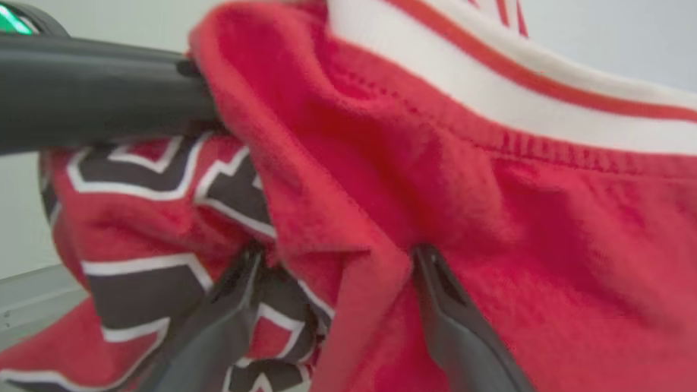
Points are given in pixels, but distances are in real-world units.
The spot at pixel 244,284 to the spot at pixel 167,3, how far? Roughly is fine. Roughly 501 millimetres.
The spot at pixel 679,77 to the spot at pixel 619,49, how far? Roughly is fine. Roughly 77 millimetres.
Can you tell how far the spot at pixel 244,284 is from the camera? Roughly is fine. Its depth is about 85 millimetres.
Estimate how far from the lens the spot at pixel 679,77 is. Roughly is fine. Somewhere near 434 millimetres.
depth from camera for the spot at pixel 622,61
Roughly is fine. The depth is 476 millimetres.
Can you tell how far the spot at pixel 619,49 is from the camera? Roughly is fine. The spot at pixel 619,49 sits about 476 millimetres away.
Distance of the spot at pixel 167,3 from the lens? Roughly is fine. 468 millimetres from the camera.
